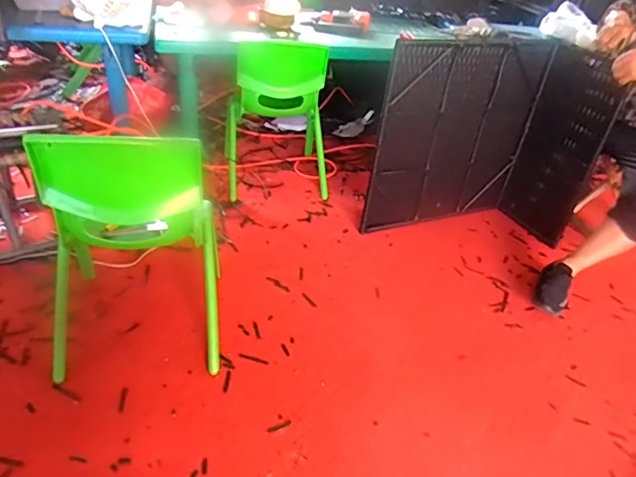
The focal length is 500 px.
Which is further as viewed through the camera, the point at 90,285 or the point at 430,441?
the point at 90,285

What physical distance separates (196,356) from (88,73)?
1.87 metres

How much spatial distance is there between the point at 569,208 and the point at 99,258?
1.48 meters

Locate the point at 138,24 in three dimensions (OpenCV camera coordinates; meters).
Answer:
(-0.609, -0.726, 1.698)

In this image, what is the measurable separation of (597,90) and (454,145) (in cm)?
43.6

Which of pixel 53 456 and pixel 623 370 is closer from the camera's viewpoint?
pixel 53 456

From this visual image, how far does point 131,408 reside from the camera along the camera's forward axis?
40.36 inches

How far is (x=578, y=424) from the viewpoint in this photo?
3.642 feet

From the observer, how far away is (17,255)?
4.573 feet

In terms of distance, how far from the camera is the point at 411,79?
55.85 inches

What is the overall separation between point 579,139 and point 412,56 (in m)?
0.62

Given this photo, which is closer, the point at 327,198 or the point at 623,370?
the point at 623,370

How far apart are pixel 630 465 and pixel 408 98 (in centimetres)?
104.0

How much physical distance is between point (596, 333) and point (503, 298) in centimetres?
25.1

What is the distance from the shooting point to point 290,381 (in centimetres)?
114.2

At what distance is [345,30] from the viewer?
2004 mm

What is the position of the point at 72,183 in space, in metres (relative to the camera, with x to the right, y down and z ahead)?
(-0.453, -0.101, 0.924)

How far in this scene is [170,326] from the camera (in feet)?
4.07

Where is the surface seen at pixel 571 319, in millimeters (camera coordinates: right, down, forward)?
(706, 224, 1395)

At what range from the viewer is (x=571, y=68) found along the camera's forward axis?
1575 mm

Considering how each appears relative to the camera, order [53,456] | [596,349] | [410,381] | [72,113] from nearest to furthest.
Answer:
[53,456] → [410,381] → [596,349] → [72,113]

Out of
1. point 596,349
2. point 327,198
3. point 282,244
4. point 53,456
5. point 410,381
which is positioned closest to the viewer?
point 53,456

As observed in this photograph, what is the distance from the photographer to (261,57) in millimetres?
1566
